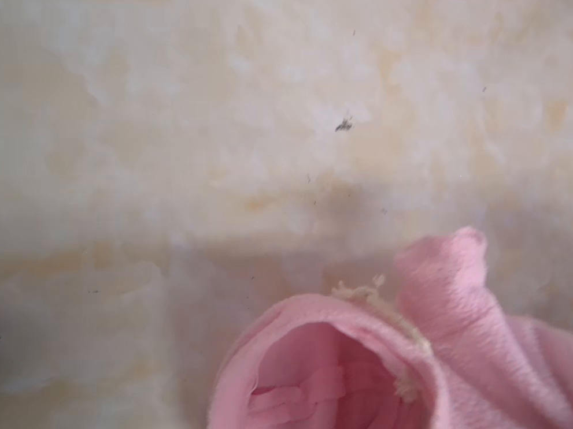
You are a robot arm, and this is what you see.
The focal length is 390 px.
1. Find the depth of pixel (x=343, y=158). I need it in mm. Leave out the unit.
250
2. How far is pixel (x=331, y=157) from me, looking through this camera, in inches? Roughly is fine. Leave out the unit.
10
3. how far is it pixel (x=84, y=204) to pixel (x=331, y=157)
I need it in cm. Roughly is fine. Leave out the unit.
14
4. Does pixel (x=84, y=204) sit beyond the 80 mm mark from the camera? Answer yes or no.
yes
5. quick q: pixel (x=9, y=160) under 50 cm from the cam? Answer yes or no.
yes
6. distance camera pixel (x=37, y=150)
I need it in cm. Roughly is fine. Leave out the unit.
19
